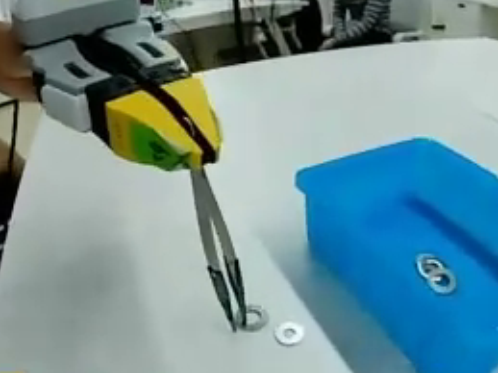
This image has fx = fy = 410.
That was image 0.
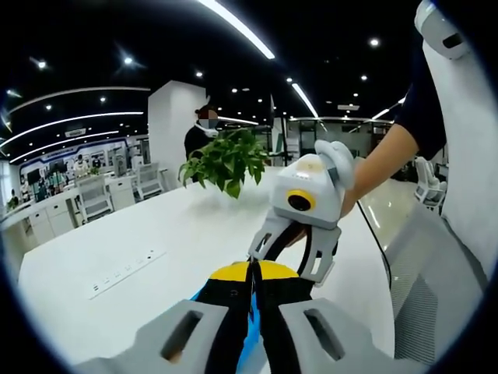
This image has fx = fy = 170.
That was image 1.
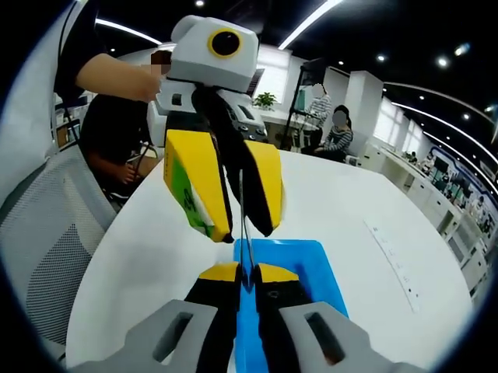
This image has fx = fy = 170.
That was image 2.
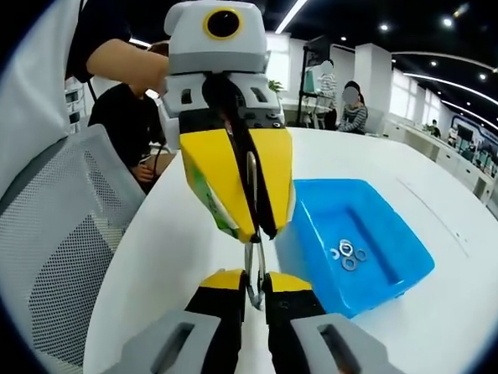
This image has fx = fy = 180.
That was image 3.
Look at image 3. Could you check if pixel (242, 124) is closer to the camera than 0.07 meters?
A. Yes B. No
B. No
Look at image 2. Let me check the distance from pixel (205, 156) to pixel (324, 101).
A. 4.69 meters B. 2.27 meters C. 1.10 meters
B. 2.27 meters
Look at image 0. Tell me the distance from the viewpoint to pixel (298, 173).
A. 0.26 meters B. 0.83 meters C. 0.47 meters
A. 0.26 meters
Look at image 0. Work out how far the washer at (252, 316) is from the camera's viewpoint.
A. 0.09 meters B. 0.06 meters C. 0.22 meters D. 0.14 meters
C. 0.22 meters
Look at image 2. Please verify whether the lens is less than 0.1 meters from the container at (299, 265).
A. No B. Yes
A. No
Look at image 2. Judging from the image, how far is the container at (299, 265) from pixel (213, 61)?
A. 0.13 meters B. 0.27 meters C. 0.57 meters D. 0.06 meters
B. 0.27 meters
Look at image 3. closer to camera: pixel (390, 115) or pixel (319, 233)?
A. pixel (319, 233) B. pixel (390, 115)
A. pixel (319, 233)
